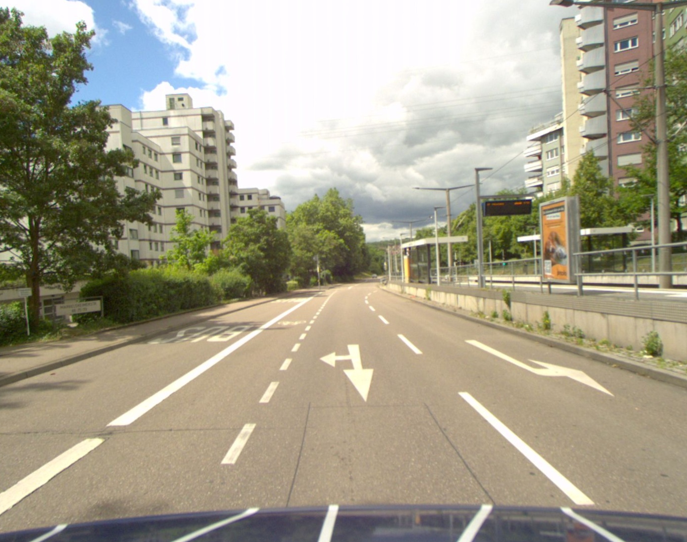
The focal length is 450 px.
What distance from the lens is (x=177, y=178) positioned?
233 feet

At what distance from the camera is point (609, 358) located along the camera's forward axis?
7785mm

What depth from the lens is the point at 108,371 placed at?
8872 millimetres

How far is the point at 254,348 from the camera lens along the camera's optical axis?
1108cm

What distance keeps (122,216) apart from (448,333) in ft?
34.3

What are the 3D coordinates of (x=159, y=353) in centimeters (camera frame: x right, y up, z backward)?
(-444, -200, -1074)

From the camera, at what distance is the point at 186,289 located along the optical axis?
21.9 metres

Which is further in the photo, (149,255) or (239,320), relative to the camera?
(149,255)

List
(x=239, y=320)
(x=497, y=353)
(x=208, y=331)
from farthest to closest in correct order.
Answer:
(x=239, y=320), (x=208, y=331), (x=497, y=353)

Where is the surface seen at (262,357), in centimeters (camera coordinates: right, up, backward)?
(-180, -190, -979)

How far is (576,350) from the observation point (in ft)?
28.5

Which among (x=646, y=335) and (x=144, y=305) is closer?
(x=646, y=335)

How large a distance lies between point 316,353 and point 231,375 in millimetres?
2423

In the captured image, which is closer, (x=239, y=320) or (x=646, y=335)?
(x=646, y=335)

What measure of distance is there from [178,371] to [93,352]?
348 centimetres

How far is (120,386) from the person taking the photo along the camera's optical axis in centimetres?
750

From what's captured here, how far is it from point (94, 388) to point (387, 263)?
4840 cm

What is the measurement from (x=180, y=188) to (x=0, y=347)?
61.4m

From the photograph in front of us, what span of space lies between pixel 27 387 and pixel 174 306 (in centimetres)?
1309

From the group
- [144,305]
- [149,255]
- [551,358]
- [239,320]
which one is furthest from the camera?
[149,255]

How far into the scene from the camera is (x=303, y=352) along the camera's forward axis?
1031 cm

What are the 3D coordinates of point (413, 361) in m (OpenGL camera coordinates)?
(1.33, -1.76, -8.77)

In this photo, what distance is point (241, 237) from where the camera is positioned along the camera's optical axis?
123 feet
